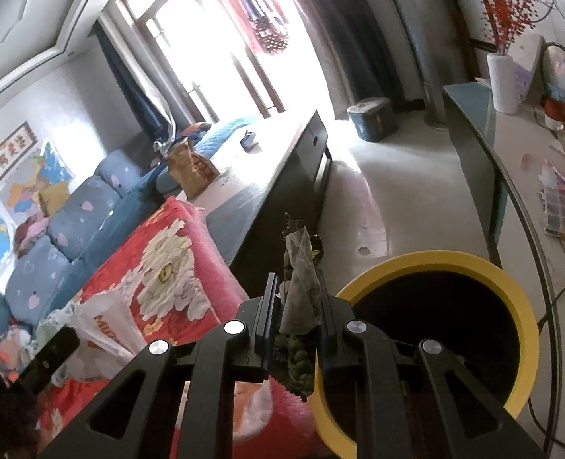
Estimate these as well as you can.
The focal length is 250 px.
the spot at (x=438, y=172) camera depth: 41.7 inches
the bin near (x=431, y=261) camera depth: 10.5 inches
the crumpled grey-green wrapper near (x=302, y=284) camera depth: 3.5 inches
